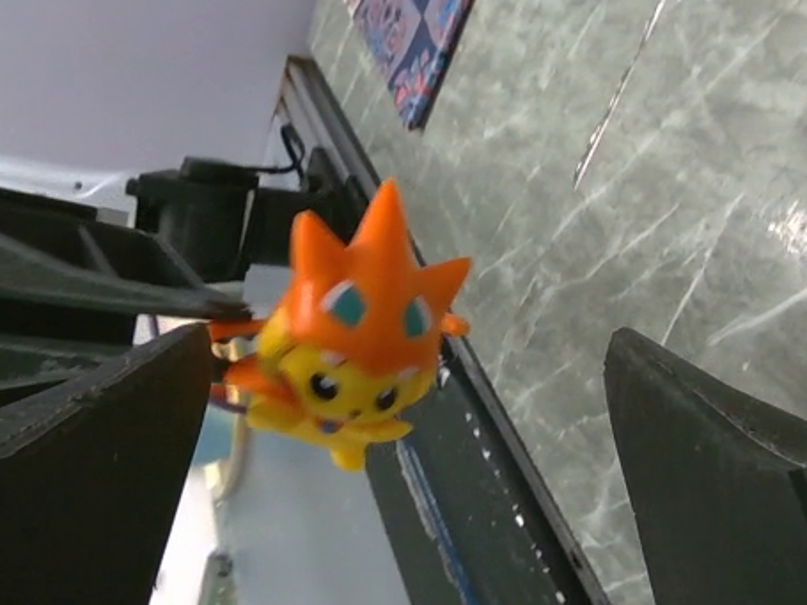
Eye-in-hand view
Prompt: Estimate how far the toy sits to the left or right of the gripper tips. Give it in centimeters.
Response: left: 1.0

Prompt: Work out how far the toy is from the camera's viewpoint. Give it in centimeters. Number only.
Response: 13.2

